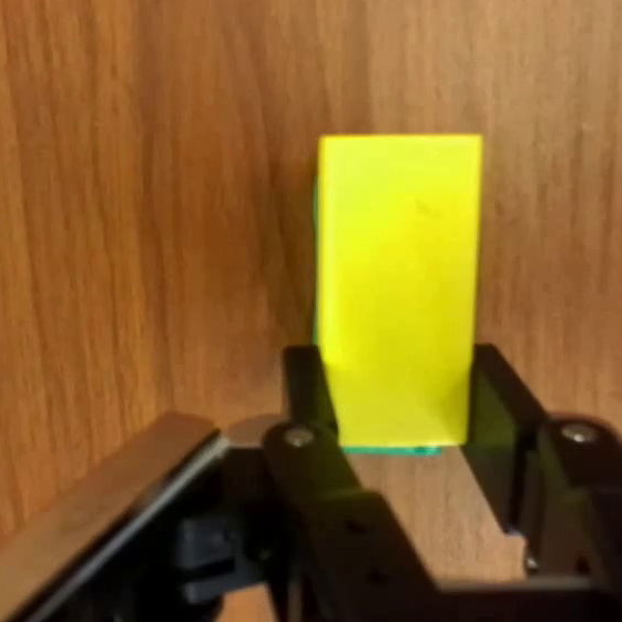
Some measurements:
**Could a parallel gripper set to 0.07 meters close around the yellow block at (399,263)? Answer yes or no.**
yes

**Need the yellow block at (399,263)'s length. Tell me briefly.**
Approximately 0.061 meters.

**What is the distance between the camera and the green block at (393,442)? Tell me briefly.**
Maybe 0.159 meters.

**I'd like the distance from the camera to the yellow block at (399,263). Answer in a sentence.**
It's 0.151 meters away.

